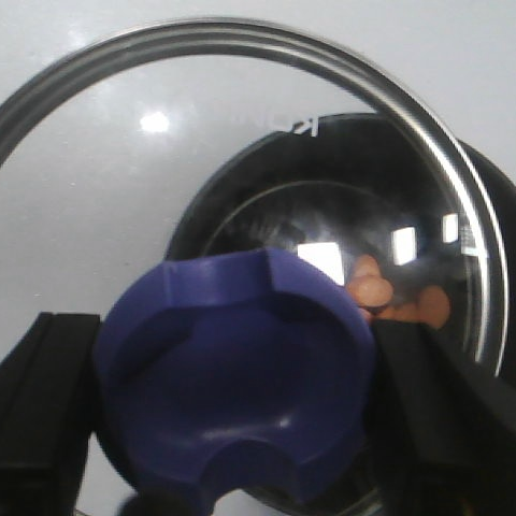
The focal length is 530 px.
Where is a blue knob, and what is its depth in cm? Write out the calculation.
Location: (234, 359)
Endpoints: (103, 400), (373, 363)
Apparent size = √((373 - 103)² + (400 - 363)²) = 273 px
Physical size ≈ 5.0 cm
Depth = focal length × physical size / apparent size = 530 × 5.0 / 273 = 9.7 cm
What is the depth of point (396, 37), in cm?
32.7
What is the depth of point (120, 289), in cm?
30.2
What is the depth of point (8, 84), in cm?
31.3
